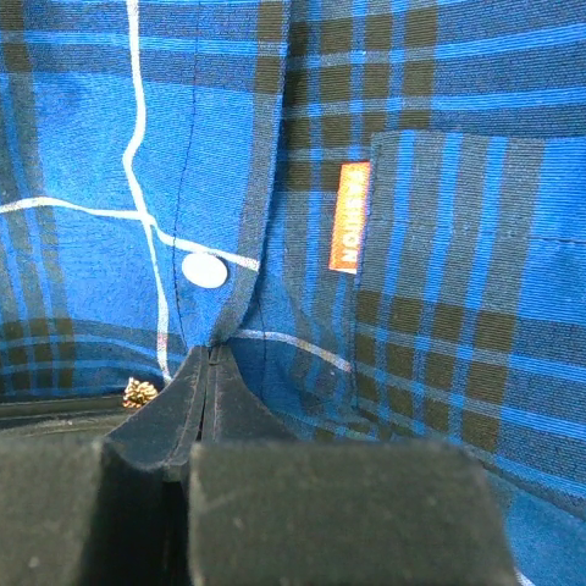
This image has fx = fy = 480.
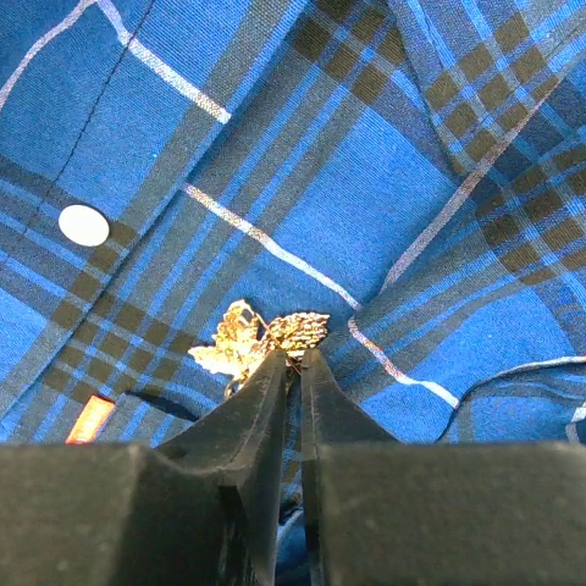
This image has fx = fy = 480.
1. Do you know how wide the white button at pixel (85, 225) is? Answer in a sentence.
The breadth of the white button at pixel (85, 225) is about 1.4 cm.
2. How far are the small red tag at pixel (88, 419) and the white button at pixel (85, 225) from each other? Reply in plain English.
Straight-line distance, the small red tag at pixel (88, 419) to the white button at pixel (85, 225): 6.5 cm.
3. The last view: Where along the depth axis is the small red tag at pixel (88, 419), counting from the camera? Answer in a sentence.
The z-distance from the camera to the small red tag at pixel (88, 419) is 15.4 cm.
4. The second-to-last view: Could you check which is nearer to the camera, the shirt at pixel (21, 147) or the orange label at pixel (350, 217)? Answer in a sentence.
Out of the shirt at pixel (21, 147) and the orange label at pixel (350, 217), closest to the camera is the orange label.
